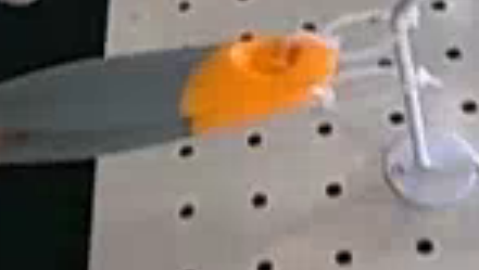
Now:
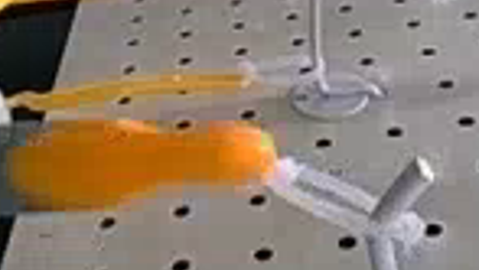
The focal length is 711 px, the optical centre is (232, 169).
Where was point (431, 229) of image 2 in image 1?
[438, 4]
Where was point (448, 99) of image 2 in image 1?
out of view
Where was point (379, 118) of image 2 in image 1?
out of view
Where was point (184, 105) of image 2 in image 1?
out of view
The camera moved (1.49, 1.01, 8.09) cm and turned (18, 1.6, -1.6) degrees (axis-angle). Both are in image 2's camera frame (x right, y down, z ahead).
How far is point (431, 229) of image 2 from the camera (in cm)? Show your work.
Same point in image 1: (438, 4)
Lens distortion: small
Without the rotation = (438, 4) rotated by (-18, -1.6, 1.6) degrees = (414, 236)
Shift in x = 414 - 431 = -17 px
Pixels from centre = 414 - 232 = 182 px
Depth = (focal length * move right - pixels from centre * move ahead) / shift = (711 * 1.49 - 182 * 8.09) / (-17) = (1059.39 - 1472.38) / (-17) = -412.99 / (-17) = 24.3 cm
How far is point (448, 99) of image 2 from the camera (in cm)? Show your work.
Same point in image 1: out of view, so can't triangulate
Depth by eye ≈ 29.6 cm
